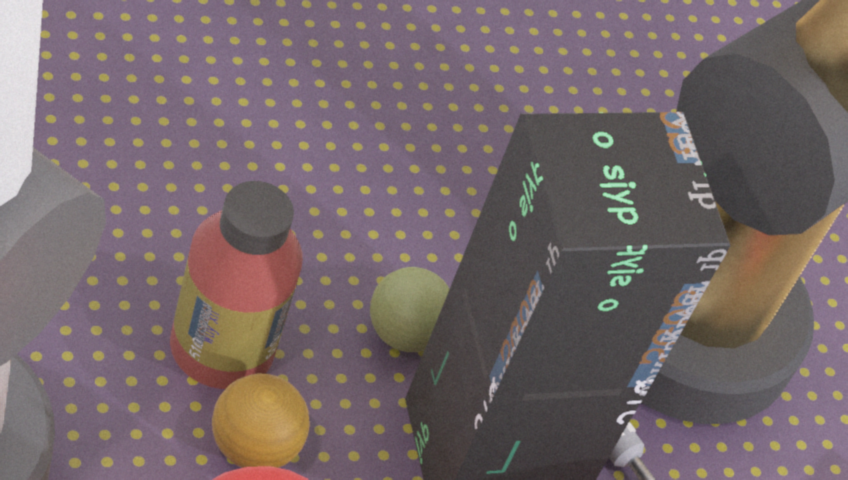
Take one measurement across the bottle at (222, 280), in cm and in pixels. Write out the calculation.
Real span ≈ 4.8 cm
Edges: (185, 271), (292, 298)
Apparent span = √((292 - 185)² + (298 - 271)²) = 110 px
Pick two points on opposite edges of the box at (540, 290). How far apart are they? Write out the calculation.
Real span ≈ 9.7 cm
Edges: (462, 259), (673, 344)
Apparent span = √((673 - 462)² + (344 - 259)²) = 227 px
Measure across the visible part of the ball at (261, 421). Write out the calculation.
Real span ≈ 4.2 cm
Edges: (212, 421), (308, 421)
Apparent span = 308 - 212 = 96 px
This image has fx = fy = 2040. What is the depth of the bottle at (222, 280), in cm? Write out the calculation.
Depth = focal length · real span / apparent span = 2040 · 4.8 / 110 = 89.0 cm
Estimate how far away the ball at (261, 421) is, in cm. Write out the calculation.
Depth = focal length · real span / apparent span = 2040 · 4.2 / 96 = 89.2 cm
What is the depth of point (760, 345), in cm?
97.0
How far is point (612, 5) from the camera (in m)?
1.14
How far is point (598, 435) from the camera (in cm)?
87.3
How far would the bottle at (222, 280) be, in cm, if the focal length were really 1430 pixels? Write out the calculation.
Depth = focal length · real span / apparent span = 1430 · 4.8 / 110 = 62.4 cm
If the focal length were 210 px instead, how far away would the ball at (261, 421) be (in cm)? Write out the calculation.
Depth = focal length · real span / apparent span = 210 · 4.2 / 96 = 9.2 cm
